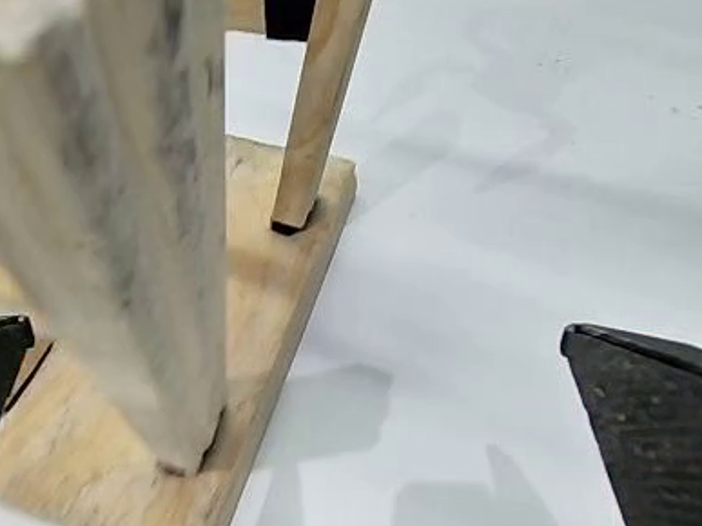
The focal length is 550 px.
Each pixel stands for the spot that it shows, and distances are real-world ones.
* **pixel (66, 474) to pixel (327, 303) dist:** 152 mm.
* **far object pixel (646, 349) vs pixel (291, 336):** Pixel (291, 336).
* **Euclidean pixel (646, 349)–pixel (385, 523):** 187 mm.
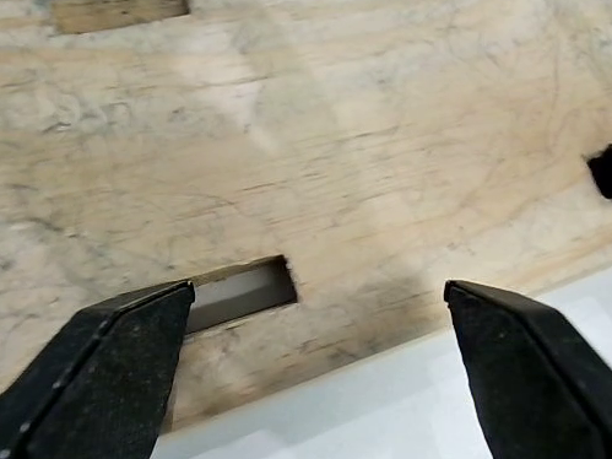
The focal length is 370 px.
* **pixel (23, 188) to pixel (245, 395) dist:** 78 mm.
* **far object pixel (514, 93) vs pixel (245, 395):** Pixel (514, 93).
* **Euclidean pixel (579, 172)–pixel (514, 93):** 36 mm.
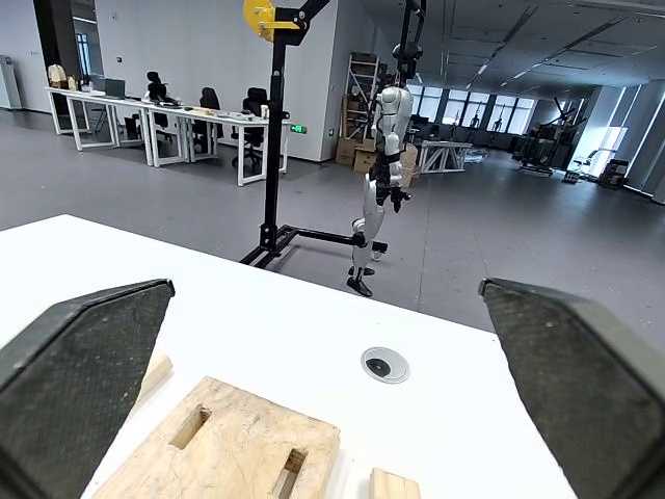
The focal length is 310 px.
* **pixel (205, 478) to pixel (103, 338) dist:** 203 mm.
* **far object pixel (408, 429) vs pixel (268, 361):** Pixel (268, 361).
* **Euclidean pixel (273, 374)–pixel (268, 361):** 22 mm.
